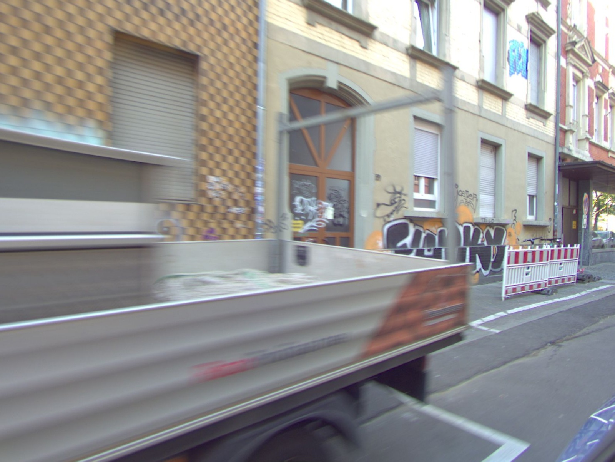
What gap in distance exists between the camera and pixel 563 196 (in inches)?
540

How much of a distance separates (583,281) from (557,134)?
5.19m

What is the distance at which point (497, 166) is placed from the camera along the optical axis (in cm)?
1114

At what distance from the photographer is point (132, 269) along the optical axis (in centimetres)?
308

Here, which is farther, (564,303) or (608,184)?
(608,184)

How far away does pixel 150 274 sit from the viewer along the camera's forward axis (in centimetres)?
316

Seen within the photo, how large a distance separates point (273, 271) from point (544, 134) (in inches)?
484

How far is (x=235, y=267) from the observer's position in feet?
12.1

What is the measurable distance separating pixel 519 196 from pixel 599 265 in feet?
22.9

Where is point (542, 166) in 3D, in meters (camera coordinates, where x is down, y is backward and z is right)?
(-2.06, -12.93, 7.80)

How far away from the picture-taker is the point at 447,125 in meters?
2.51

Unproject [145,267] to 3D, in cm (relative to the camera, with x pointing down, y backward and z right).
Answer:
(29, -314, -136)

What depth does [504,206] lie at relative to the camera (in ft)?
36.3

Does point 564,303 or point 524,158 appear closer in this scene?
point 564,303

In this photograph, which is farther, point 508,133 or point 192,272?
point 508,133

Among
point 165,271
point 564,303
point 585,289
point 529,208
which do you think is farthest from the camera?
point 529,208

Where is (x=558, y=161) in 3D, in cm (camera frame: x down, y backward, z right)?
(-229, -1343, 862)

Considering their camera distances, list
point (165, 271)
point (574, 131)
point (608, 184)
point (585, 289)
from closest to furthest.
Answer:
point (165, 271) → point (585, 289) → point (574, 131) → point (608, 184)

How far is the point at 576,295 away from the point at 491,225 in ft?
8.37

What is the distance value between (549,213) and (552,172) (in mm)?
1325

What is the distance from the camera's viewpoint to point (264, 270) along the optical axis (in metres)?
3.92

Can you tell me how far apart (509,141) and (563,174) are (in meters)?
4.09

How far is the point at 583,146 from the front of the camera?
589 inches
